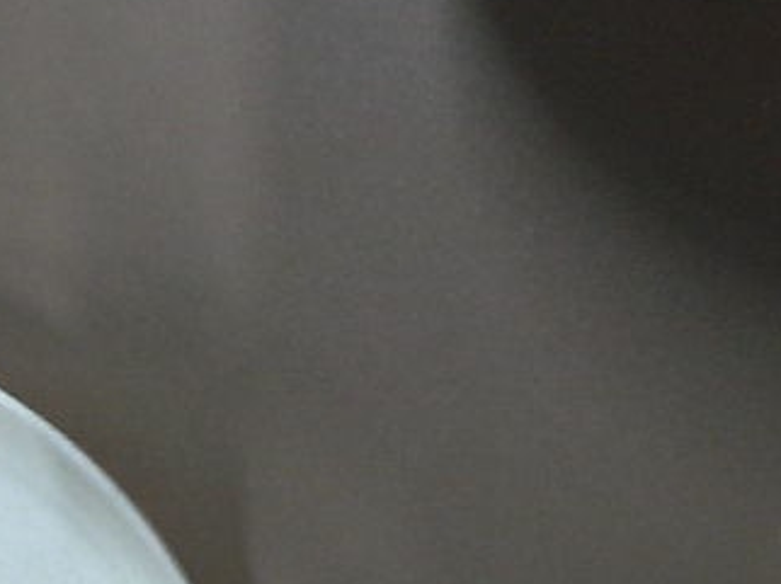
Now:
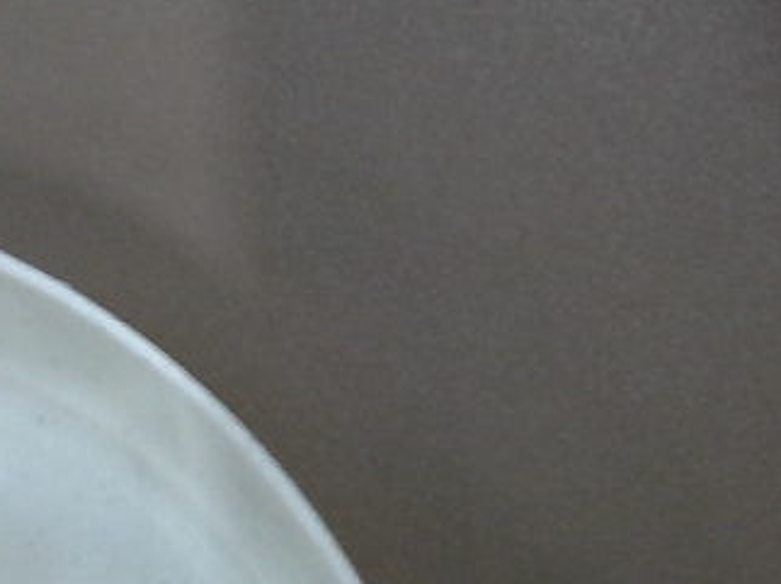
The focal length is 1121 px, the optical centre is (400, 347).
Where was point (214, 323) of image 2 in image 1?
[105, 403]
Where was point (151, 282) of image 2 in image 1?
[60, 372]
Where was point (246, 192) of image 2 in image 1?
[128, 311]
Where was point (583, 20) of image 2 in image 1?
[361, 200]
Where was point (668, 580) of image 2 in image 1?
out of view
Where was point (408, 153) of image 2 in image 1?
[241, 288]
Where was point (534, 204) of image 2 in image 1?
[327, 326]
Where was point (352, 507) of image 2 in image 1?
[200, 533]
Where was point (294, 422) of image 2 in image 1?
[161, 474]
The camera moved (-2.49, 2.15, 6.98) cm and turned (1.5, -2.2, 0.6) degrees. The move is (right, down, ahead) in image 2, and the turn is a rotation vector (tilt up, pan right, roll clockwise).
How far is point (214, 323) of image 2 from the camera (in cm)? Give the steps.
In image 1: (105, 403)
Lens distortion: small
Corrected for the turn = (105, 403) rotated by (-1.5, 2.2, -0.6) degrees = (151, 435)
Disparity in y = 435 - 323 = 112 px
Pixels from centre = 435 - 347 = 88 px
Depth = (focal length * move down - pixels from centre * move ahead) / disparity = (1121 * 2.15 - 88 * 6.98) / 112 = (2410.15 - 614.24) / 112 = 1795.91 / 112 = 16.0 cm
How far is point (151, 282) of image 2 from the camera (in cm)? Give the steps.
In image 1: (60, 372)
Lens distortion: small
Corrected for the turn = (60, 372) rotated by (-1.5, 2.2, -0.6) degrees = (107, 404)
Disparity in y = 404 - 282 = 122 px
Pixels from centre = 404 - 347 = 57 px
Depth = (focal length * move down - pixels from centre * move ahead) / disparity = (1121 * 2.15 - 57 * 6.98) / 122 = (2410.15 - 397.86) / 122 = 2012.29 / 122 = 16.5 cm
